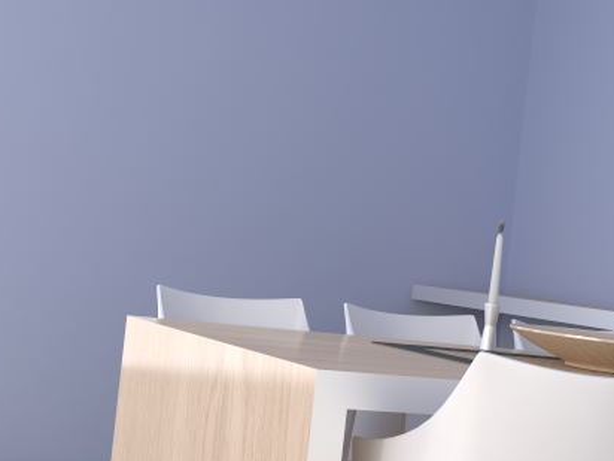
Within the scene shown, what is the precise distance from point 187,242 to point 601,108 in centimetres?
173

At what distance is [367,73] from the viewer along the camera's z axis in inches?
217

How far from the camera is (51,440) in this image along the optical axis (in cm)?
493

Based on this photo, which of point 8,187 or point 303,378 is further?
point 8,187

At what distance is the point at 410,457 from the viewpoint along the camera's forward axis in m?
2.36

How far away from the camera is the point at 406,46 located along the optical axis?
5579 mm

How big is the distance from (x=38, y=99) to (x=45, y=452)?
1333 mm

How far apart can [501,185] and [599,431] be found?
3.59m

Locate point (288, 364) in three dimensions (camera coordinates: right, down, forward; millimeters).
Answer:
(-35, 248, 2462)

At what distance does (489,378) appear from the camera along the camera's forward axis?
2.23 m

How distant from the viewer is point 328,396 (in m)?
2.38

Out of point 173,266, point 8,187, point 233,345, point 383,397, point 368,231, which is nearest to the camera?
point 383,397

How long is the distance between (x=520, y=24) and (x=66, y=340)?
2411 millimetres

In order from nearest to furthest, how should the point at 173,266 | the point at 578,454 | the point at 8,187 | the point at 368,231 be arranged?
the point at 578,454 → the point at 8,187 → the point at 173,266 → the point at 368,231

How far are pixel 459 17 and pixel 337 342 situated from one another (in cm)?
284

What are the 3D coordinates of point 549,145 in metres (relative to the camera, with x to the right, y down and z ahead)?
(1.00, -0.36, 5.69)

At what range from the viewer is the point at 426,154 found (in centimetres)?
565

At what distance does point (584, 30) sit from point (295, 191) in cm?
136

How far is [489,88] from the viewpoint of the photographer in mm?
5772

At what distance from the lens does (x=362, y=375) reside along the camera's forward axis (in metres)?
2.41

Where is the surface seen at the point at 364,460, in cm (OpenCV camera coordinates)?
(11, 43, 250)

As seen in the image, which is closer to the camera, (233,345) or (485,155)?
(233,345)

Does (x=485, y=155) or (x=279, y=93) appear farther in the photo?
(x=485, y=155)
